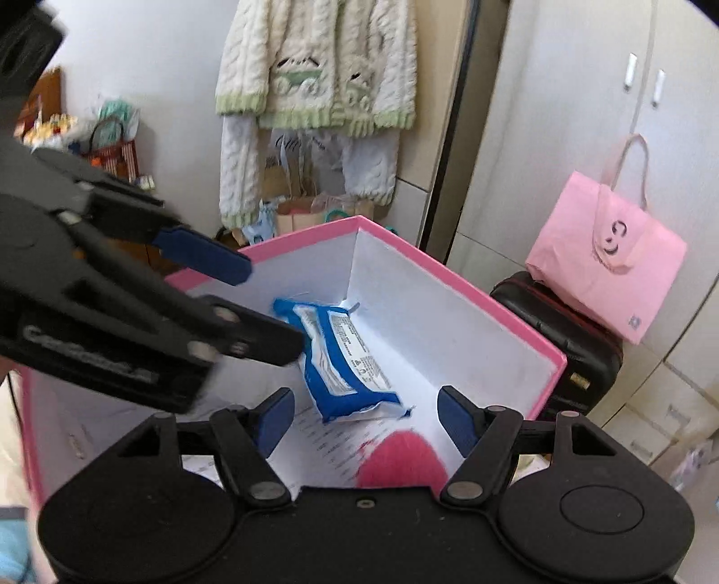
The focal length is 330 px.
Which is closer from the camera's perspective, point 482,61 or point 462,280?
point 462,280

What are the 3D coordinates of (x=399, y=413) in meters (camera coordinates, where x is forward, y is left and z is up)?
(0.268, -0.028, -0.077)

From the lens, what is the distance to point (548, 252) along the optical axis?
62.6 cm

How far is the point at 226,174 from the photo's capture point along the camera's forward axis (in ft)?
2.60

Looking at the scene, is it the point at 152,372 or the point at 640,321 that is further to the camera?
the point at 640,321

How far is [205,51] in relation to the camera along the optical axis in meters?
0.86

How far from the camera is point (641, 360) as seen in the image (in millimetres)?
664

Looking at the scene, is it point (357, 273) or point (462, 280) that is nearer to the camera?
point (462, 280)

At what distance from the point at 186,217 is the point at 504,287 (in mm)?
1310

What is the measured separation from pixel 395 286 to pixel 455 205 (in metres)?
0.87

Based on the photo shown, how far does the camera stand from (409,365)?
0.994 ft

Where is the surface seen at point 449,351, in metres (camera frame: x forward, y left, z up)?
(0.263, -0.068, -0.026)

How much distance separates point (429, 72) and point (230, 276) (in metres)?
0.99

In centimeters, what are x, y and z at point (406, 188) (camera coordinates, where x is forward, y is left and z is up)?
(108.3, -14.2, 44.9)

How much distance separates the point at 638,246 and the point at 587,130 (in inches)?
11.24

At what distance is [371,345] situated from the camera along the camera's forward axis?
31.5cm

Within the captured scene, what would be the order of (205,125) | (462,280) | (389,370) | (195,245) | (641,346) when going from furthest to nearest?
(205,125) → (641,346) → (389,370) → (462,280) → (195,245)

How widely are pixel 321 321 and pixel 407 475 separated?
148 millimetres

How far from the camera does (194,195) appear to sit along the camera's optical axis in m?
1.26

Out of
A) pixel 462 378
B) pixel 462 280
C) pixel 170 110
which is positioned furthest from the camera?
pixel 170 110

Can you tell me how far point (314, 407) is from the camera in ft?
0.85

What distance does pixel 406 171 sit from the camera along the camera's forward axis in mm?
1047

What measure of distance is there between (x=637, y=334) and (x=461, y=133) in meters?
0.78
